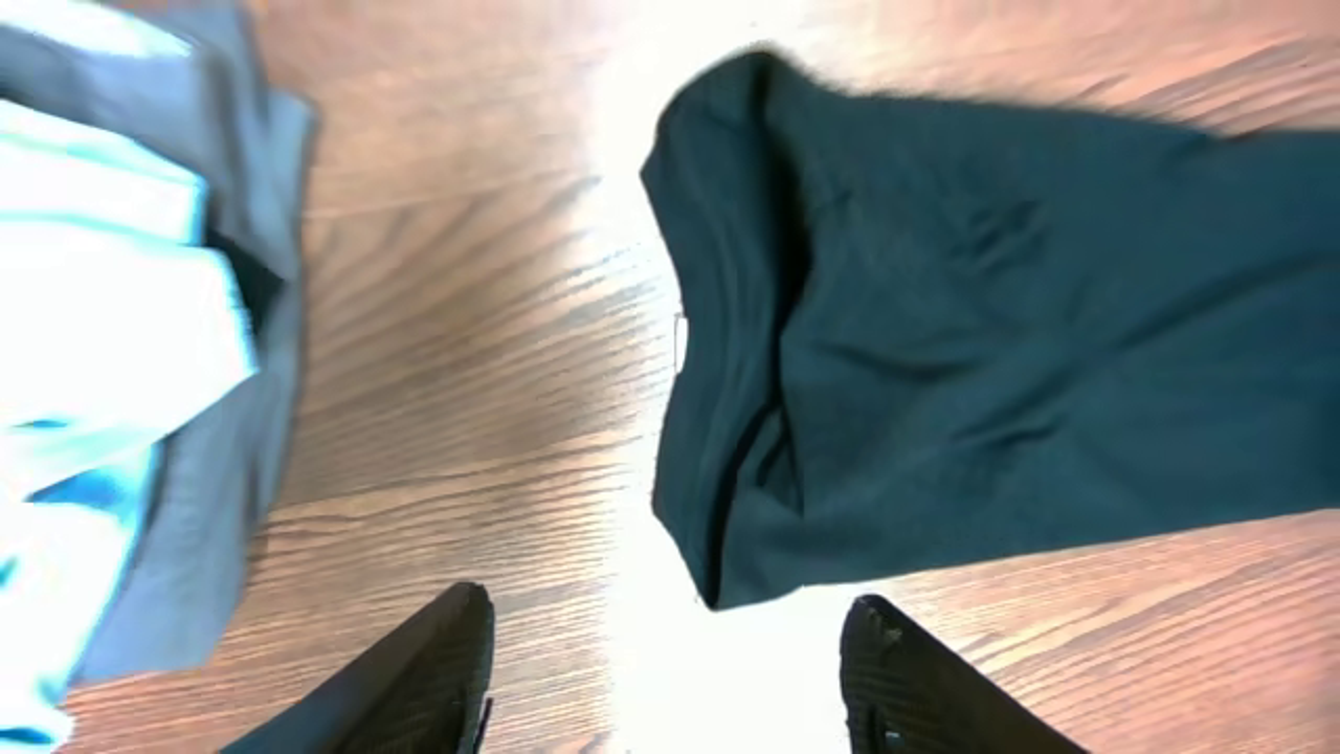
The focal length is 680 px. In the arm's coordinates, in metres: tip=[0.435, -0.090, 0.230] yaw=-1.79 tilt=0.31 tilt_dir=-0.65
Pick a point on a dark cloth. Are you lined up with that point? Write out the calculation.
Dark cloth: pixel (193, 103)
Going straight down, the gripper lands at: (605, 362)
Offset right in the image ~ -0.142 m
Offset up in the image ~ 0.100 m
Image right, in the arm's axes = (cos(yaw), sin(yaw)) = (cos(-1.79), sin(-1.79)) = (-0.217, -0.976)
Image up, in the arm's axes = (-sin(yaw), cos(yaw)) = (0.976, -0.217)
Move = offset right * image right + offset up * image up = -0.142 * (-0.217, -0.976) + 0.100 * (0.976, -0.217) = (0.128, 0.117) m
New position = tip + move = (0.435, -0.090) + (0.128, 0.117) = (0.563, 0.027) m
Length of the move = sqrt(0.128**2 + 0.117**2) = 0.173 m
Lined up (within 0.02 m)? 0.173 >= 0.02, so no
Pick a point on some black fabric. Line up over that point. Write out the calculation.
Black fabric: pixel (1012, 292)
Going straight down, the gripper lands at: (605, 362)
Offset right in the image ~ 0.202 m
Offset up in the image ~ 0.035 m
Image right, in the arm's axes = (cos(yaw), sin(yaw)) = (cos(-1.79), sin(-1.79)) = (-0.217, -0.976)
Image up, in the arm's axes = (-sin(yaw), cos(yaw)) = (0.976, -0.217)
Move = offset right * image right + offset up * image up = 0.202 * (-0.217, -0.976) + 0.035 * (0.976, -0.217) = (-0.010, -0.205) m
New position = tip + move = (0.435, -0.090) + (-0.010, -0.205) = (0.425, -0.295) m
Length of the move = sqrt((-0.010)**2 + (-0.205)**2) = 0.205 m
Lined up to begin with (within 0.02 m)? 0.205 >= 0.02, so no
